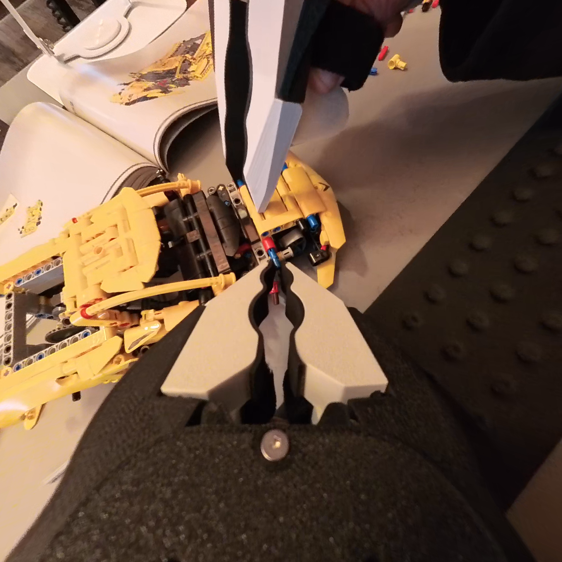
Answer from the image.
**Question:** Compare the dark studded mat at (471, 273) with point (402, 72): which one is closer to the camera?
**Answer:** Closer: the dark studded mat at (471, 273)

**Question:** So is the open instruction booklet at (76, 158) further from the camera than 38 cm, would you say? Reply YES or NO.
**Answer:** NO.

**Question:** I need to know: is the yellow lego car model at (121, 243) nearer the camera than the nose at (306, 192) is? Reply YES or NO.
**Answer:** YES.

